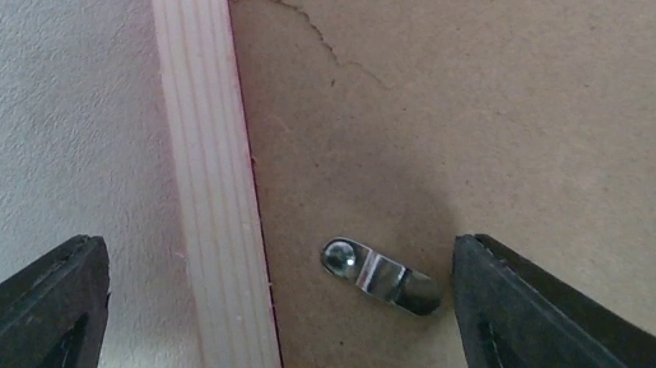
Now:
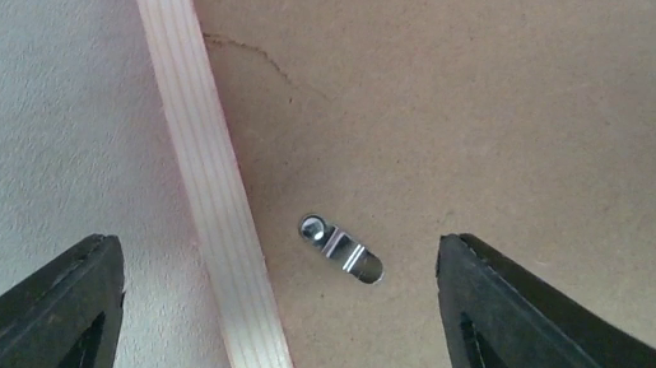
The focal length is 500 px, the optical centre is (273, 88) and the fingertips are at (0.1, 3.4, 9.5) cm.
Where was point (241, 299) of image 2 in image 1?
[232, 339]
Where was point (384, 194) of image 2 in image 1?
[441, 222]
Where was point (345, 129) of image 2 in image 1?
[402, 130]
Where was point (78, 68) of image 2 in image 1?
[67, 6]
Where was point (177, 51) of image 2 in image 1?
out of view
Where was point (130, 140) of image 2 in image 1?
[122, 106]
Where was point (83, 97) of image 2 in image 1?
[69, 44]
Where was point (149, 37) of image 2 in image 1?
out of view
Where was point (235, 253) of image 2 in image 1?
[233, 277]
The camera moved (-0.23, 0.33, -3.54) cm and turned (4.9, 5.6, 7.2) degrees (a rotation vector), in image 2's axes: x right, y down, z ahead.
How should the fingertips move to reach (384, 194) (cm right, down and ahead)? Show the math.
Match in image 1: (441, 222)
Lens distortion: small
Without the rotation = (441, 222) rotated by (-4.9, -5.6, -7.2) degrees = (410, 245)
Parallax in y = 245 - 194 = 51 px
Pixels from centre = 245 - 88 = 157 px
Depth = (focal length * move down - pixels from centre * move ahead) / parallax = (500 * 0.33 - 157 * (-3.54)) / 51 = (165 - (-555.78)) / 51 = 720.78 / 51 = 14.1 cm
Right of the camera = (x - centre x) * depth / focal length = (384 - 273) * 14.1 / 500 = 3.1 cm
Down from the camera = (y - centre y) * depth / focal length = (194 - 88) * 14.1 / 500 = 3.0 cm
From the fingertips = (right, down, depth) - fingertips = (3.1, 3.0, 14.1) - (0.1, 3.4, 9.5) = (3.0, -0.4, 4.6) cm
Between the fingers? no
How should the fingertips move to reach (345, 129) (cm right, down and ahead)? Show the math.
Match in image 1: (402, 130)
Lens distortion: small
Without the rotation = (402, 130) rotated by (-4.9, -5.6, -7.2) degrees = (359, 159)
Parallax in y = 159 - 129 = 30 px
Pixels from centre = 159 - 88 = 71 px
Depth = (focal length * move down - pixels from centre * move ahead) / parallax = (500 * 0.33 - 71 * (-3.54)) / 30 = (165 - (-251.34)) / 30 = 416.34 / 30 = 13.9 cm
Right of the camera = (x - centre x) * depth / focal length = (345 - 273) * 13.9 / 500 = 2.0 cm
Down from the camera = (y - centre y) * depth / focal length = (129 - 88) * 13.9 / 500 = 1.1 cm
From the fingertips = (right, down, depth) - fingertips = (2.0, 1.1, 13.9) - (0.1, 3.4, 9.5) = (1.9, -2.3, 4.4) cm
Between the fingers? no
